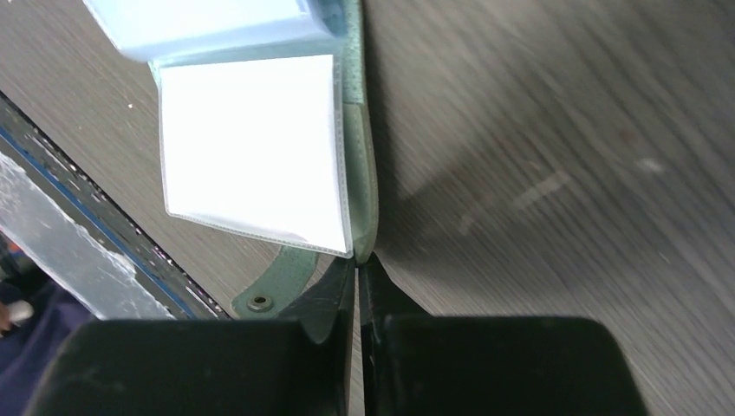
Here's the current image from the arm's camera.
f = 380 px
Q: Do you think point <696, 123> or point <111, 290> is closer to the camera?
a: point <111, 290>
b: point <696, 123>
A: b
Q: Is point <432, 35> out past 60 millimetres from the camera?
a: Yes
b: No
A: a
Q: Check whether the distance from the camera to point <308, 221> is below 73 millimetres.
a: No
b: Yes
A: a
